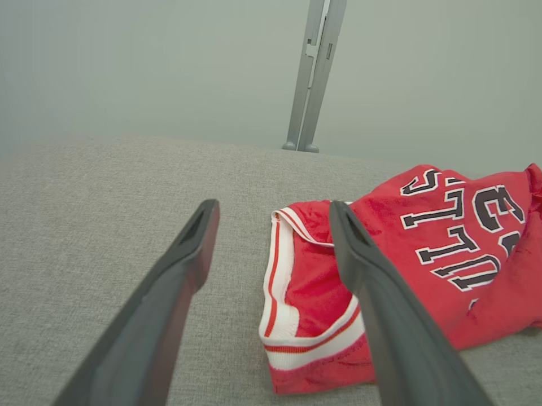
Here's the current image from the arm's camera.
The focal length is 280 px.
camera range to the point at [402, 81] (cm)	70.1
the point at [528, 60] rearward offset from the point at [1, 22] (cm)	11.9
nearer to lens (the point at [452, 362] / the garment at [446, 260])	point at [452, 362]
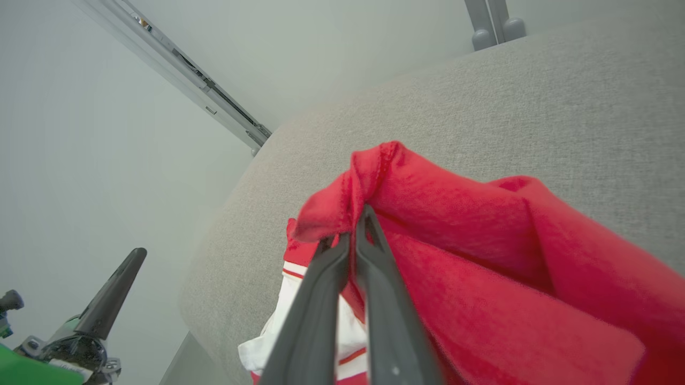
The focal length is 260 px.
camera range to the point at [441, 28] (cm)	63.3
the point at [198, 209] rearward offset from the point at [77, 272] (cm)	22.8
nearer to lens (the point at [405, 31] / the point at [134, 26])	point at [405, 31]
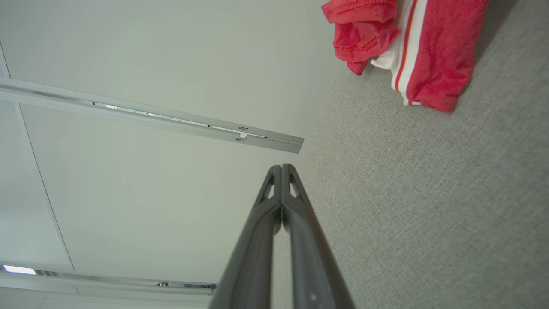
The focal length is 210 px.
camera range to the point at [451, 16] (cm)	12.9
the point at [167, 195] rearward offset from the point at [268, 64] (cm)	24.7
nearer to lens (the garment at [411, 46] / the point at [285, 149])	garment at [411, 46]
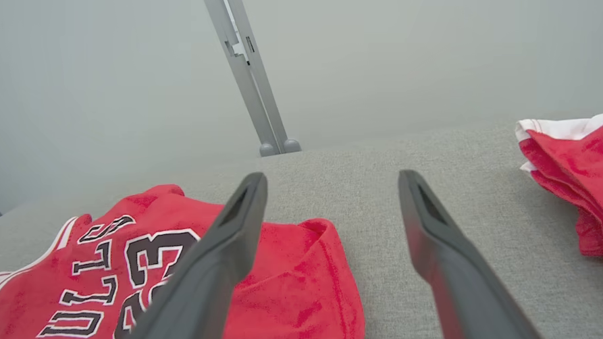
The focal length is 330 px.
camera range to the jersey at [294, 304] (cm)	23.5
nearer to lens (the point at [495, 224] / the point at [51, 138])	point at [495, 224]
